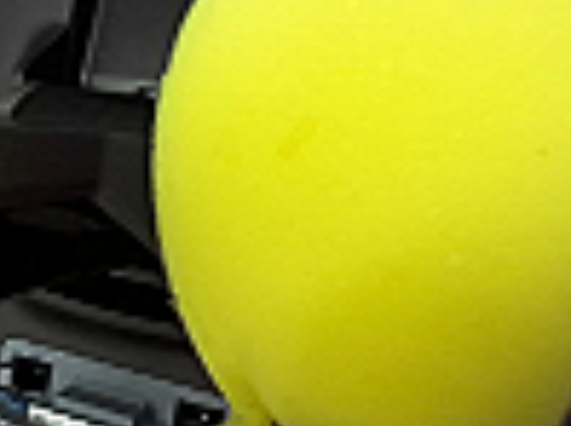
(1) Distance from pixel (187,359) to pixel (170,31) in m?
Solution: 0.279
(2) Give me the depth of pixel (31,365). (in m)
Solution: 0.422
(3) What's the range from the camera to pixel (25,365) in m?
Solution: 0.423
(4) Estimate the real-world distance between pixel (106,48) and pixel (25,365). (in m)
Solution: 0.291
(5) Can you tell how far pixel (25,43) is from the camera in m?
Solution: 0.423
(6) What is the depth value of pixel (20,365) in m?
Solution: 0.424
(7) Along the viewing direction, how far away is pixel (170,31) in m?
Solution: 0.431
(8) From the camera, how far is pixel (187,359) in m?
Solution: 0.400
